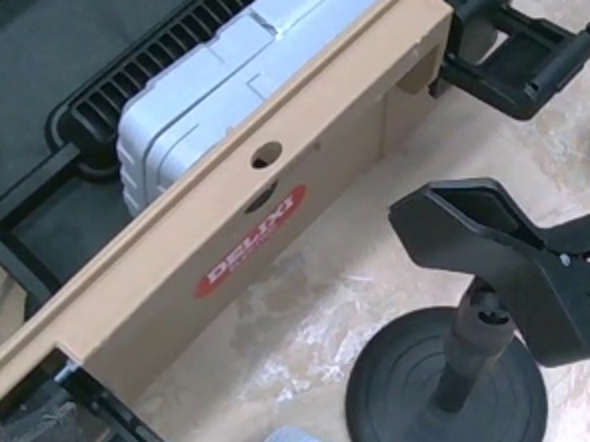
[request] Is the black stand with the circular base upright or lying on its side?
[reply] The stand is upright.
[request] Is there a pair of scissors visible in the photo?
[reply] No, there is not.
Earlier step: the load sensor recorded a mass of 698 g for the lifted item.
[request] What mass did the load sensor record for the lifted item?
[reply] The load sensor recorded a mass of 698 g.
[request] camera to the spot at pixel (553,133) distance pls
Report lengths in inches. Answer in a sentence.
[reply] That's 20.9 inches.
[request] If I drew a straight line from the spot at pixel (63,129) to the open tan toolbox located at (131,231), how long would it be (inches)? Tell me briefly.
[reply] approx 6.7 inches
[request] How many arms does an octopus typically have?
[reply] An octopus typically has eight arms.
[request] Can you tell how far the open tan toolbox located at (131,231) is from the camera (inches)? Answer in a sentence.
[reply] It's about 12.8 inches away.
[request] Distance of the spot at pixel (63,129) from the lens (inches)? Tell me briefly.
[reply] Depth: 18.7 inches.
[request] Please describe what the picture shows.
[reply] The picture shows a tan container with a red oval DELIXI label and a light grey case in or behind it, beside a black stand with a round base on a pale, marked surface.
